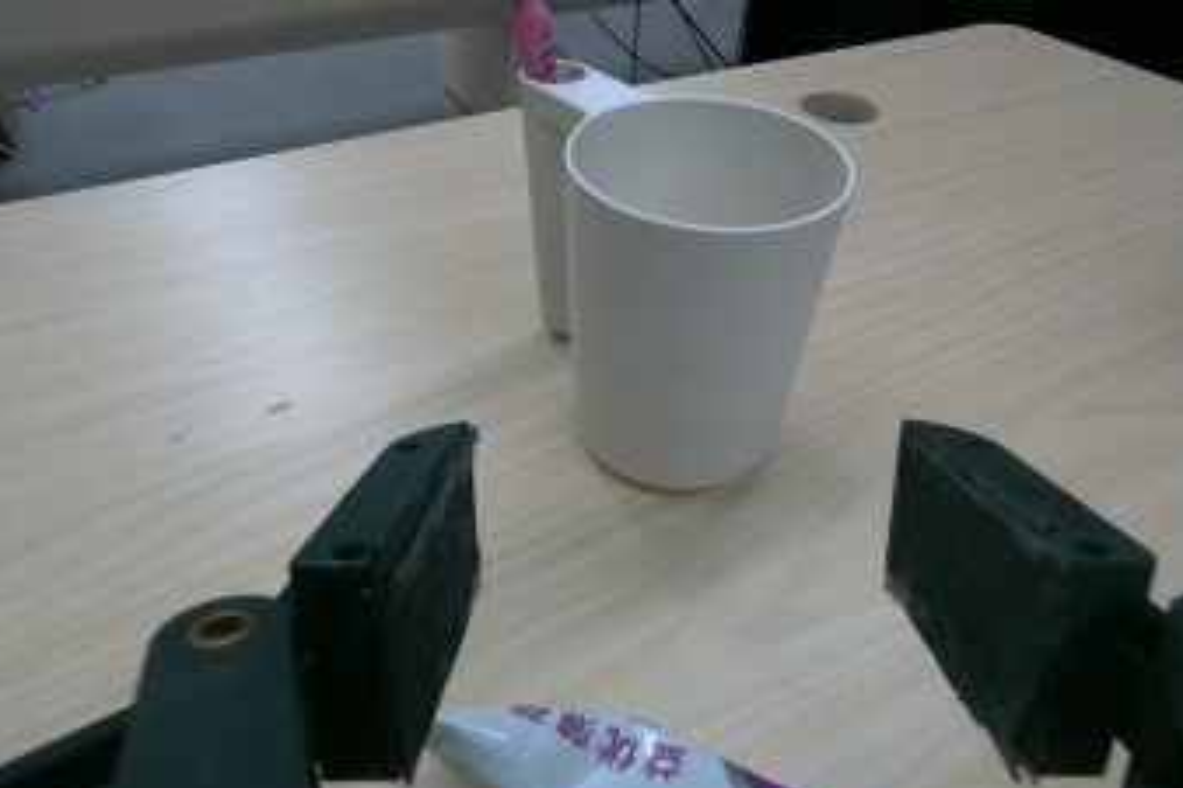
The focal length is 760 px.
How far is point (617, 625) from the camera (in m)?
0.209
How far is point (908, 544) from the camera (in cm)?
10.1
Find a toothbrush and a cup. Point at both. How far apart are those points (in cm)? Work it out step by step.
Toothbrush: pixel (540, 40), depth ~ 22.3 cm
Cup: pixel (705, 183), depth ~ 23.1 cm
Offset across the image ~ 6.4 cm
Depth offset = 23.1 - 22.3 = 0.8 cm
Total distance = sqrt(offset across the image**2 + depth offset**2) = sqrt(6.4**2 + 0.8**2) = 6.4 cm
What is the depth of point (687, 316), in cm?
18.4
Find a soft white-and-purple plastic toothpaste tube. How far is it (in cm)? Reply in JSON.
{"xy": [586, 775], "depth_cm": 14.7}
